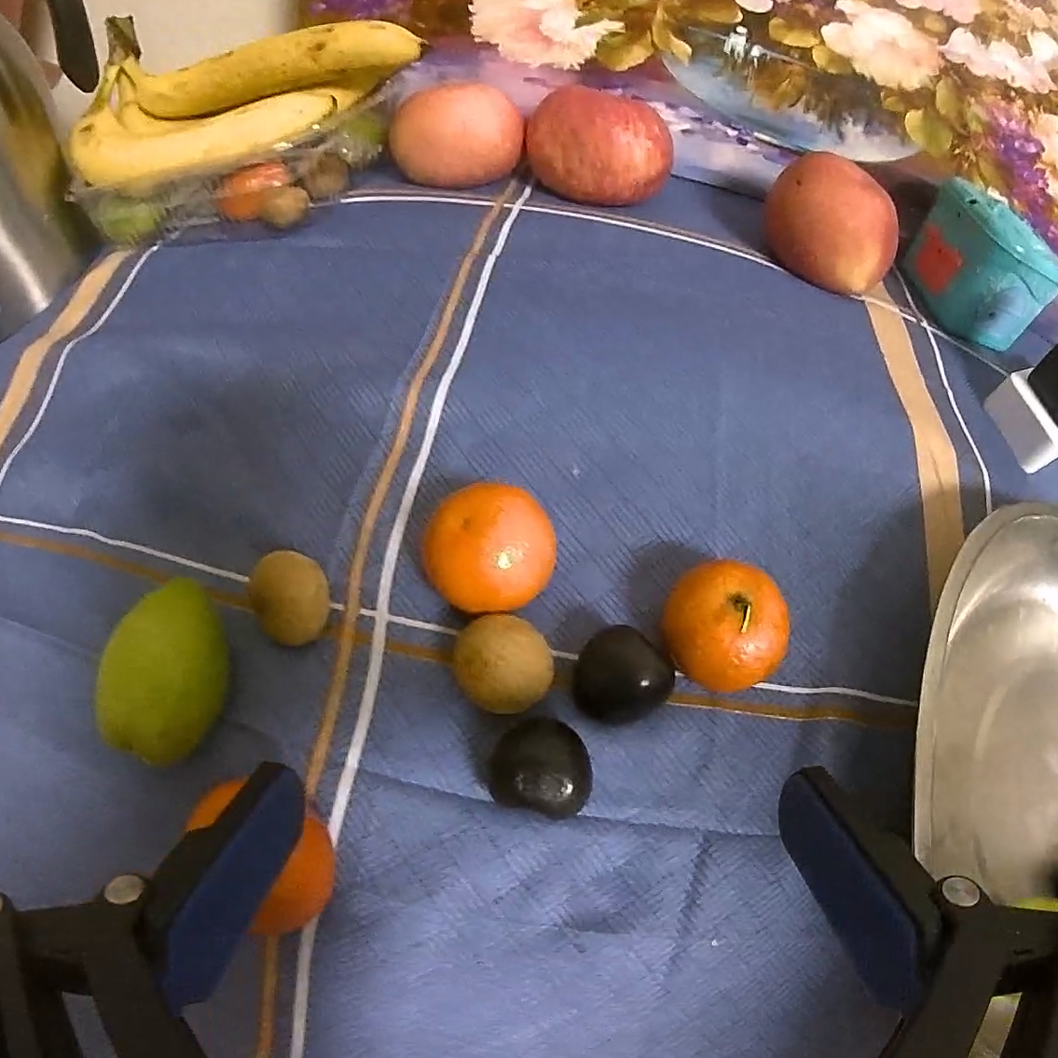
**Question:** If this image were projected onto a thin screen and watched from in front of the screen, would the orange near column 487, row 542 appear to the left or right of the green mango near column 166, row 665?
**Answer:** right

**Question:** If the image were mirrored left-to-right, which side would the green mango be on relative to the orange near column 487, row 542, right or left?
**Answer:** right

